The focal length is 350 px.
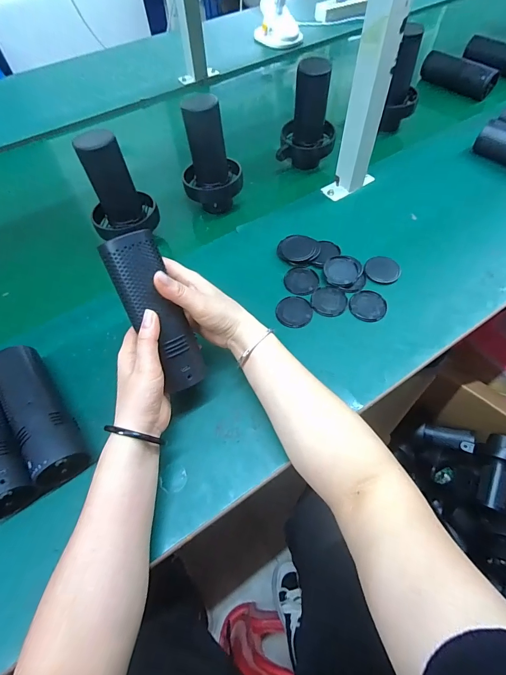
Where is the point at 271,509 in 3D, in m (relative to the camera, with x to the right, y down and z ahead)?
(0.054, 0.495, 0.994)

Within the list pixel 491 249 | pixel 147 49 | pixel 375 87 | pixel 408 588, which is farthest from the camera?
pixel 147 49

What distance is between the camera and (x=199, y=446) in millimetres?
400

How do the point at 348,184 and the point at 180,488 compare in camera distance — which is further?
the point at 348,184

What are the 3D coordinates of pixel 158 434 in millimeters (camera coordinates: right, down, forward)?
(-96, 98, 349)

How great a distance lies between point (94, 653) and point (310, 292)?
1.423ft

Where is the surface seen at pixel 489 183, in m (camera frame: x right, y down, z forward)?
(0.419, -0.273, 0.613)

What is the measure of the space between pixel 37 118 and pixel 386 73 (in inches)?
33.33

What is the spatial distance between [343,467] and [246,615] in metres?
0.762

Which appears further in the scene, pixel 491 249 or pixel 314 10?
pixel 314 10

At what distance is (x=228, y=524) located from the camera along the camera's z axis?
0.970 metres

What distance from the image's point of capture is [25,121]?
34.10 inches

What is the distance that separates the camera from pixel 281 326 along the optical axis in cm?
46.7

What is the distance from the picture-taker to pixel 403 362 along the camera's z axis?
1.438 feet

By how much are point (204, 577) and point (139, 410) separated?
81.1 centimetres

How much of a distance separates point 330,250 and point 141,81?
721mm

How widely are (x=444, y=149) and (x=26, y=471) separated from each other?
0.856 meters

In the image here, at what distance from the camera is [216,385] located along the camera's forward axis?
42.6 cm

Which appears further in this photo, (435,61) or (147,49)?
(147,49)

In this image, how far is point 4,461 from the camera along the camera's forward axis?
34.4 cm

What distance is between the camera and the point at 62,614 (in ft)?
0.885

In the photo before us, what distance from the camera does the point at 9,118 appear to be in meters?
0.865

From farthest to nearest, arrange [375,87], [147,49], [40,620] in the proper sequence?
1. [147,49]
2. [375,87]
3. [40,620]
